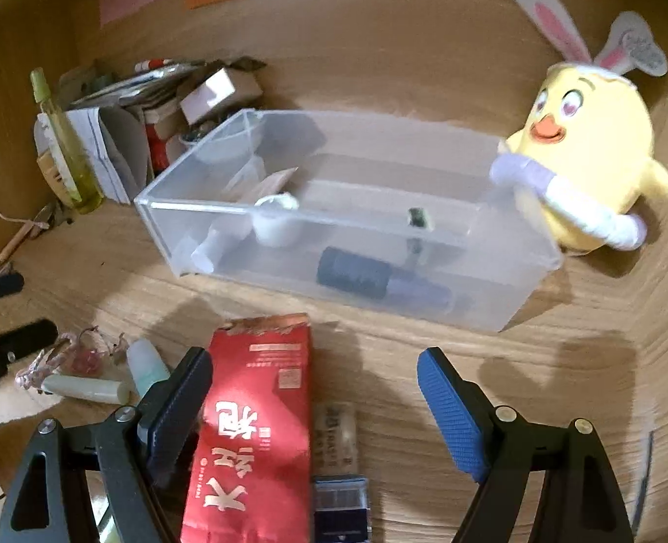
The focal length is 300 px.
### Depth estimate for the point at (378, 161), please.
about 28.0 cm

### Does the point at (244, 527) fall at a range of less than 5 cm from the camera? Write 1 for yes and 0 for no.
0

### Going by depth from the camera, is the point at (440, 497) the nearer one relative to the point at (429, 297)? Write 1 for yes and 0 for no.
1

